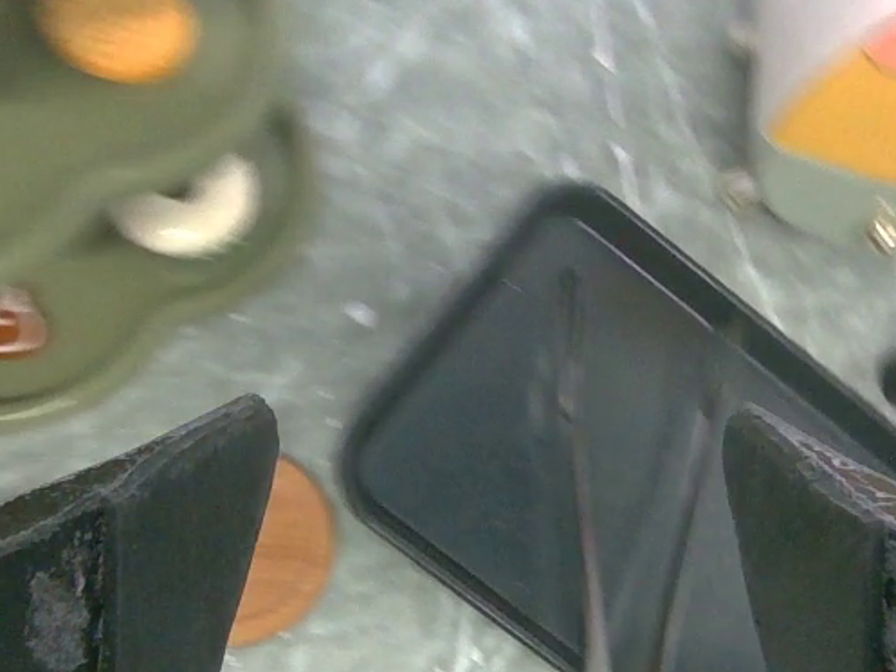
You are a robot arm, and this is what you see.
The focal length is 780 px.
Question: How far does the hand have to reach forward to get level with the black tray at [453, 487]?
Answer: 0.113 metres.

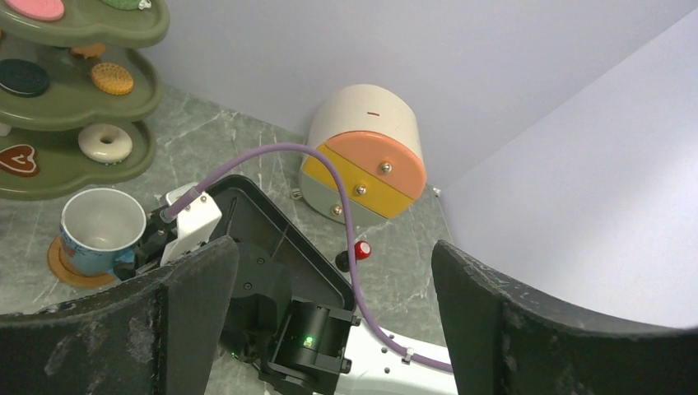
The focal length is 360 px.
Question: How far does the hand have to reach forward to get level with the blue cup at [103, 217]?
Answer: 0.176 metres.

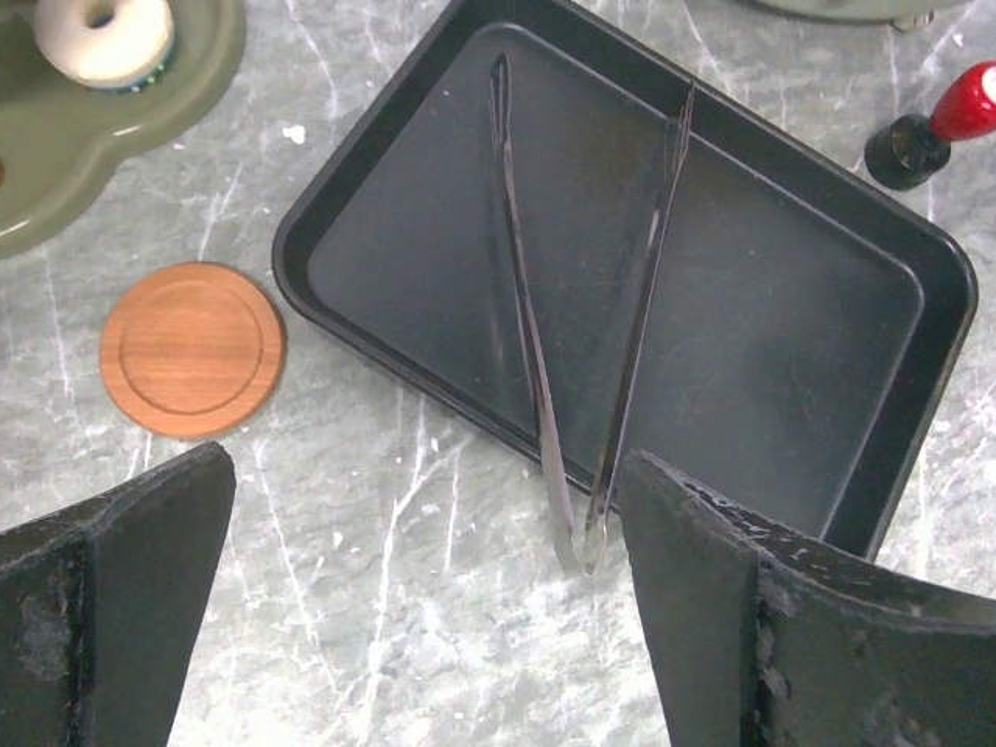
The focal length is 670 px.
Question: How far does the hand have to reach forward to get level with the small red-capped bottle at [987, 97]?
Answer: 0.248 metres.

